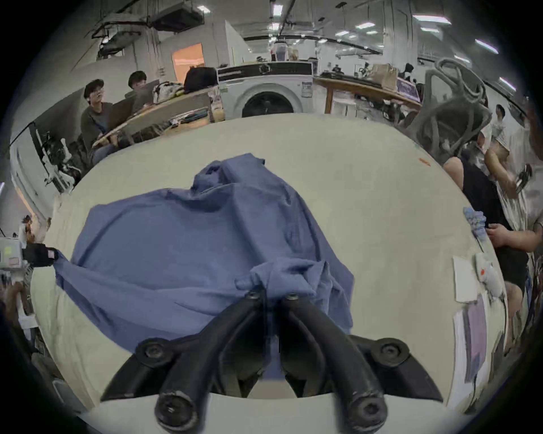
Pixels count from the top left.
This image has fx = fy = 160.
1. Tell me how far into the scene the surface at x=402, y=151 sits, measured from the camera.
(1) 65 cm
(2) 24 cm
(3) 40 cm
3
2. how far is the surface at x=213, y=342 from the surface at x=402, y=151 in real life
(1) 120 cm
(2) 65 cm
2
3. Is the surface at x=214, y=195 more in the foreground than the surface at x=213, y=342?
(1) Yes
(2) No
2
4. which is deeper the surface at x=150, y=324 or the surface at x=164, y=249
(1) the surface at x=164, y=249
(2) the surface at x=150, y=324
1
